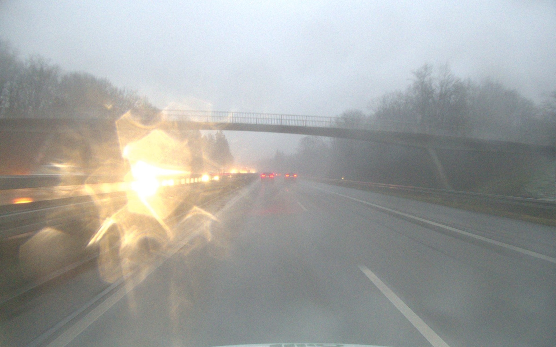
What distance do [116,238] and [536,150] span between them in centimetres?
4393

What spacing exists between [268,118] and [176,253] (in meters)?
37.4

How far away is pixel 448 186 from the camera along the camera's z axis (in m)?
43.8

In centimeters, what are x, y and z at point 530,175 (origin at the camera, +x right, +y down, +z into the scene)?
(2238, 38, 4226)

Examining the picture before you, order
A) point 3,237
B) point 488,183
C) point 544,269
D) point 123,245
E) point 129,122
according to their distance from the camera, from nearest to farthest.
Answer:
point 3,237
point 544,269
point 123,245
point 129,122
point 488,183

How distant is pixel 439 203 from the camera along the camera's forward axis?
2550cm

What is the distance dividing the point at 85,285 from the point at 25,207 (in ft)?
10.2

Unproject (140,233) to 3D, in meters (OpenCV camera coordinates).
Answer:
(-3.24, 1.38, 10.71)

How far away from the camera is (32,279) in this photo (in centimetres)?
592

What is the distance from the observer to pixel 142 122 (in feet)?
138

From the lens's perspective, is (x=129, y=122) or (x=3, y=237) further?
(x=129, y=122)

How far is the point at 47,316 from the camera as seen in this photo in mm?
5036

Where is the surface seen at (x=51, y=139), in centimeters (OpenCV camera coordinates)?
(-2112, -269, 4270)

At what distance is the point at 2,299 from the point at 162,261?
3.16m

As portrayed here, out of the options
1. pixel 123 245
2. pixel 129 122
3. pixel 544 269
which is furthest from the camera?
pixel 129 122

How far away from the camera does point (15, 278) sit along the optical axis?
579cm

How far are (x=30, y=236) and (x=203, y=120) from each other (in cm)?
3348

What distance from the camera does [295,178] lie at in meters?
76.1

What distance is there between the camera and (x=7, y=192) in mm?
6953

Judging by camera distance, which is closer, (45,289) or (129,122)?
(45,289)

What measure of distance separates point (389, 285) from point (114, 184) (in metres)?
8.47

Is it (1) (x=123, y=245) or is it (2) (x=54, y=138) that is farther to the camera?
(2) (x=54, y=138)

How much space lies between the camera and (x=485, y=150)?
4406 cm
